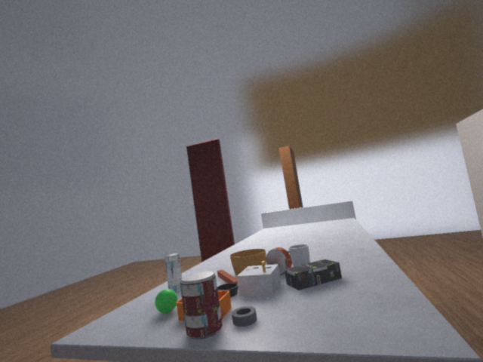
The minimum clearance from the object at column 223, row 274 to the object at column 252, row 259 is 30 mm.
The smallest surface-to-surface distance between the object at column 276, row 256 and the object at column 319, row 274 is 65 mm.
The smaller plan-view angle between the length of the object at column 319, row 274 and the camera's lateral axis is 18 deg.
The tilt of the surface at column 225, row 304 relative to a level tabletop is 90 deg.
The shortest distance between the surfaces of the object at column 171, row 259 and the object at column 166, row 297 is 120 mm.
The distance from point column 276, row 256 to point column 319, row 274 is 171 mm.
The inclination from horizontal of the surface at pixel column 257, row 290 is 90 deg.
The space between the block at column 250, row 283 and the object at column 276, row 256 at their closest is 55 mm.
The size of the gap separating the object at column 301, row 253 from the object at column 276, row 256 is 45 mm.
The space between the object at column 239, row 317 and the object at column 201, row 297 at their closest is 22 mm.
